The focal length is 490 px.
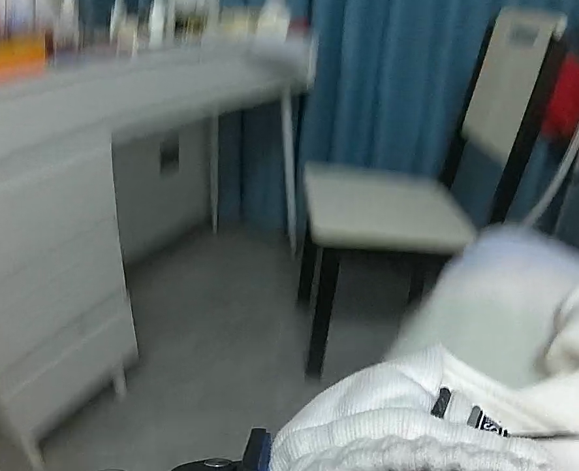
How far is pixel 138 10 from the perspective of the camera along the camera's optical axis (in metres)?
1.29

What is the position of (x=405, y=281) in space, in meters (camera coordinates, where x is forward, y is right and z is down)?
(1.745, 0.423, 0.162)

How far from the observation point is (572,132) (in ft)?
3.85

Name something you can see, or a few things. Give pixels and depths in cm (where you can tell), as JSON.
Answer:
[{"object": "chair", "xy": [380, 210], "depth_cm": 119.8}, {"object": "white dresser", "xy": [41, 210], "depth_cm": 80.2}, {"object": "gathered rib", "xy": [400, 445]}]

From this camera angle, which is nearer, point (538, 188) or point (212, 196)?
point (538, 188)

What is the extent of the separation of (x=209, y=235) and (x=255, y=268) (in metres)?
0.31

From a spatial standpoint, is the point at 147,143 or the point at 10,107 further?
the point at 147,143

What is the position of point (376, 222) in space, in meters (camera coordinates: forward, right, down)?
(1.133, 0.202, -0.033)

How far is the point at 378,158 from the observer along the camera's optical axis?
163.5 centimetres

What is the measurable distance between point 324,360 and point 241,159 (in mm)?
892

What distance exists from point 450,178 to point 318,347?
615mm

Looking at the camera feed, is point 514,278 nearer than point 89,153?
Yes

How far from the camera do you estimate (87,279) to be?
946mm

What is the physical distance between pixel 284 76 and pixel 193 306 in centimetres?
76.4

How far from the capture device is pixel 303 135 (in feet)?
5.76

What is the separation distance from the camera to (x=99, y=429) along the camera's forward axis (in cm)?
106.2

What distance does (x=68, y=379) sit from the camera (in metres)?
0.95

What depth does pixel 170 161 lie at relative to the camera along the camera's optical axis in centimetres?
170.4
